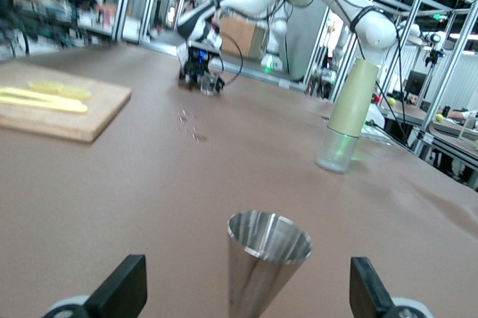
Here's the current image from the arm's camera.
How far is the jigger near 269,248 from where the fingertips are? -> approx. 3.0 cm
